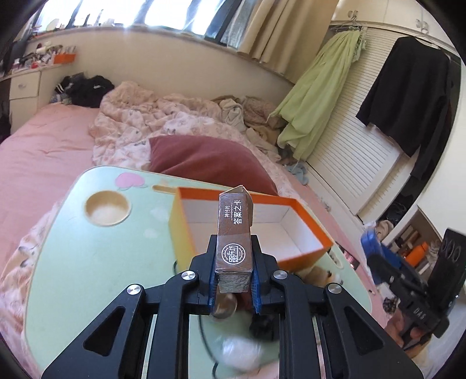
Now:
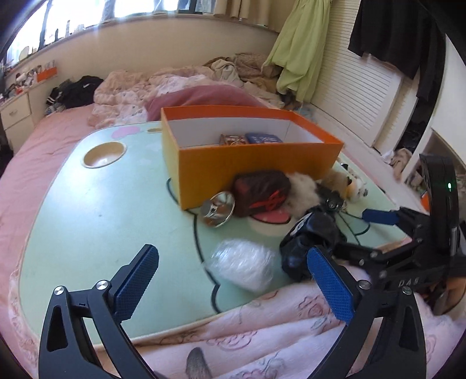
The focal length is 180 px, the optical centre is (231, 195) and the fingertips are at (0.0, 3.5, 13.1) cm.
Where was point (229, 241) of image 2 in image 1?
[231, 338]
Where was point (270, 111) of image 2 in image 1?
[275, 198]
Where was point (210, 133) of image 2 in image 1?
[218, 215]
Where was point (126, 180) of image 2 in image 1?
[131, 255]
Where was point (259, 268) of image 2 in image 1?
[252, 359]
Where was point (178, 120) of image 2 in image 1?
[191, 201]
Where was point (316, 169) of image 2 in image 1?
[303, 266]
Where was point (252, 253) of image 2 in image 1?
[249, 351]
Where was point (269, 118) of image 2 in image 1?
[273, 204]
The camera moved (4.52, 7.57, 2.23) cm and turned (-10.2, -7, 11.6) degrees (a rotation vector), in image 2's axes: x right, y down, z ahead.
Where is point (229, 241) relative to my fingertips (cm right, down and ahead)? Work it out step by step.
In image 1: (231, 338)
Lens distortion: too large to triangulate
Depth by eye: about 12.9 cm
Right of the camera = (x - centre x) * depth / focal length = (229 - 231) * 12.9 / 180 = -0.1 cm
Down from the camera = (y - centre y) * depth / focal length = (241 - 195) * 12.9 / 180 = 3.3 cm
Offset = (right, down, depth) - fingertips = (-0.1, 3.3, 12.9) - (0.0, 3.5, 13.1) = (-0.1, -0.2, -0.2) cm
If I closed now, would that point be between the fingertips? yes
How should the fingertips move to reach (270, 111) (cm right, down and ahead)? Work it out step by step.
In image 1: (275, 198)
Lens distortion: too large to triangulate
Depth by eye: about 28.3 cm
Right of the camera: about 6.8 cm
Down from the camera: about -14.7 cm
Offset = (right, down, depth) - fingertips = (6.8, -14.7, 28.3) - (0.0, 3.5, 13.1) = (6.8, -18.2, 15.2) cm
If I closed now, would that point be between the fingertips? no
